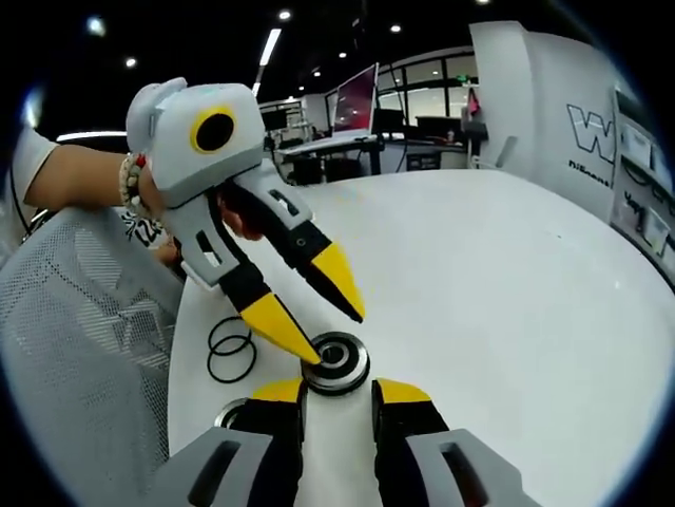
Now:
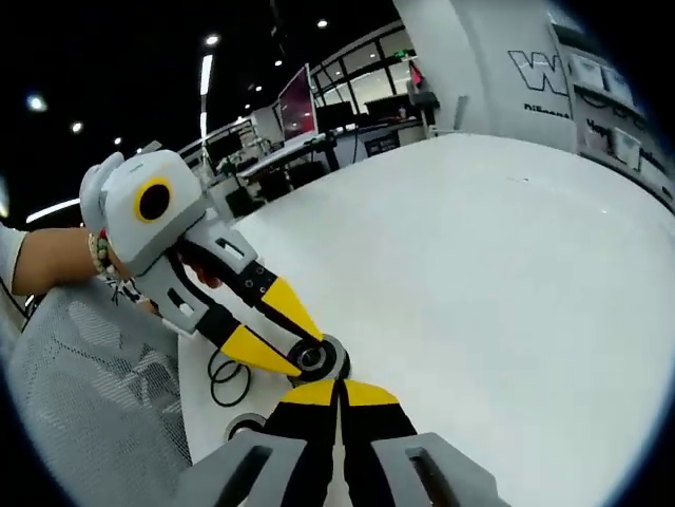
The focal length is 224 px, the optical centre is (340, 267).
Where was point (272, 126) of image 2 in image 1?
[320, 114]
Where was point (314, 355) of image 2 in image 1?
[336, 352]
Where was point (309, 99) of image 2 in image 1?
[370, 98]
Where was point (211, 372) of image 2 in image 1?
[212, 342]
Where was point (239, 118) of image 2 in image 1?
[290, 98]
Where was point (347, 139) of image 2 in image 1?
[395, 147]
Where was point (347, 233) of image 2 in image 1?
[385, 239]
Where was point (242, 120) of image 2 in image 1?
[292, 100]
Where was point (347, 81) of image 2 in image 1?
[404, 91]
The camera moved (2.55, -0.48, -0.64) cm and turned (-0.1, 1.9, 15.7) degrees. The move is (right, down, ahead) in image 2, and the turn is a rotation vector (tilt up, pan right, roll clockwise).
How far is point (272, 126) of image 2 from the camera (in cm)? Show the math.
Same point in image 1: (320, 114)
Lens distortion: too large to triangulate
Estimated depth ≈ 379.5 cm
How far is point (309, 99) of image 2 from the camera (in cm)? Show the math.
Same point in image 1: (370, 98)
Lens distortion: too large to triangulate
Estimated depth ≈ 49.9 cm
